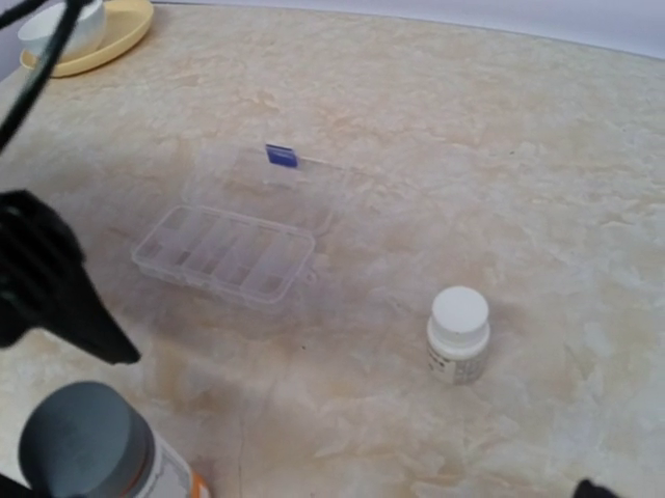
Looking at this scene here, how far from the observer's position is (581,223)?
36.5cm

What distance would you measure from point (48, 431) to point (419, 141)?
361 mm

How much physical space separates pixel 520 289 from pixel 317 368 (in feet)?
0.46

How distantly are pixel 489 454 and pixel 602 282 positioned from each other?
0.473 ft

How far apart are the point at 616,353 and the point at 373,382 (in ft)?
0.49

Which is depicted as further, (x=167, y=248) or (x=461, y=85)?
(x=461, y=85)

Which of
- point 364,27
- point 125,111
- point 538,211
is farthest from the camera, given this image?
point 364,27

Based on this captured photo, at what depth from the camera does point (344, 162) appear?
1.451 ft

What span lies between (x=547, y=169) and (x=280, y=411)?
27.9 centimetres

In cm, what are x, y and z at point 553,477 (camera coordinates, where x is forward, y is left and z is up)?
(25.4, -11.9, -12.1)

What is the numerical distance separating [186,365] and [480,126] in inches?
12.43

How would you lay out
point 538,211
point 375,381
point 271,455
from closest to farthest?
point 271,455
point 375,381
point 538,211

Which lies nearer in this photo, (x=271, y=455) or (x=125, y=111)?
(x=271, y=455)

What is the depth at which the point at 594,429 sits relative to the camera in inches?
10.55

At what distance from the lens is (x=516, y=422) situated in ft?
0.91

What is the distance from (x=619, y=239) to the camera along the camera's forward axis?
0.35m

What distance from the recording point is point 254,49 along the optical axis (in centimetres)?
60.3

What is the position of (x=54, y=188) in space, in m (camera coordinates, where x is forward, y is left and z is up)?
(0.481, 0.266, 0.060)

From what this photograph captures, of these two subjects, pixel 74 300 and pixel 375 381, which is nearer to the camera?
pixel 74 300

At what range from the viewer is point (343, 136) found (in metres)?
0.47

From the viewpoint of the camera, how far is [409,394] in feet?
0.98

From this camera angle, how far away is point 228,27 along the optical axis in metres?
0.66

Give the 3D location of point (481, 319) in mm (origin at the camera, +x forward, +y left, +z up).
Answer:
(258, -77, -35)
